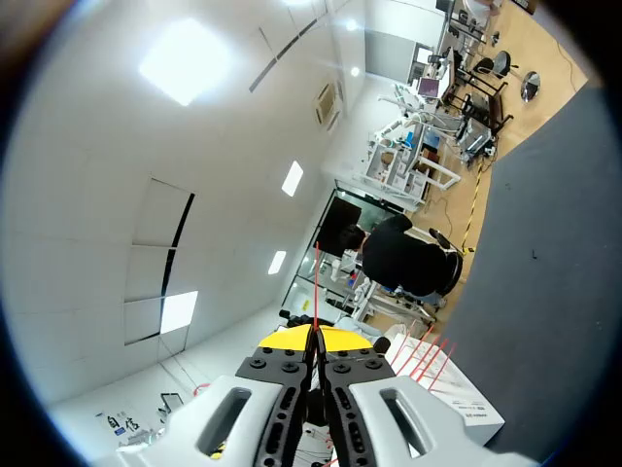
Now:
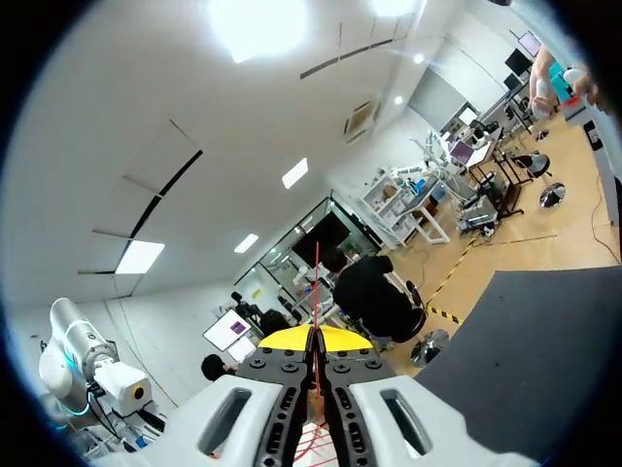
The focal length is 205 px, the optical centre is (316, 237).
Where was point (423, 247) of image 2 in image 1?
[440, 196]
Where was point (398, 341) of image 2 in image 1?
[444, 292]
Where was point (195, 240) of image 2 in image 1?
[226, 277]
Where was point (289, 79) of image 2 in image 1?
[241, 97]
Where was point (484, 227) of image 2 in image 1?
[484, 148]
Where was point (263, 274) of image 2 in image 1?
[306, 285]
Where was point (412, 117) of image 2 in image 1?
[375, 81]
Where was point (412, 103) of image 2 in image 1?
[369, 69]
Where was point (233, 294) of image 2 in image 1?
[281, 312]
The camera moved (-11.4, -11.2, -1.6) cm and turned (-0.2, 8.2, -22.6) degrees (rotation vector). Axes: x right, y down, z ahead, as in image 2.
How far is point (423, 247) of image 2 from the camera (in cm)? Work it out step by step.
Same point in image 1: (440, 196)
Lens distortion: too large to triangulate
Estimated depth ≈ 329.5 cm
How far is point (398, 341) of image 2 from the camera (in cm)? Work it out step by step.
Same point in image 1: (444, 292)
Lens distortion: too large to triangulate
Estimated depth ≈ 126.5 cm
